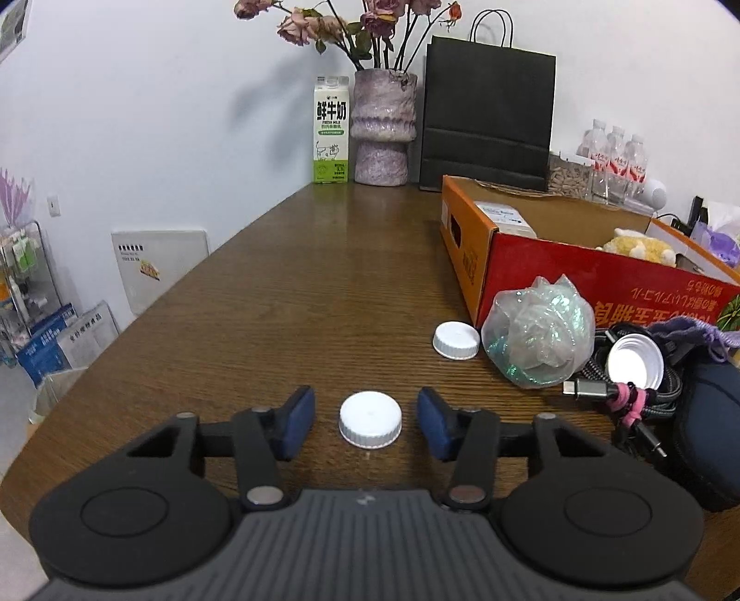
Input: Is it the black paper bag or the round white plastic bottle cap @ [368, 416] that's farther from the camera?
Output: The black paper bag
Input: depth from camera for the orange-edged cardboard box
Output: 194 mm
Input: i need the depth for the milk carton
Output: 586 mm
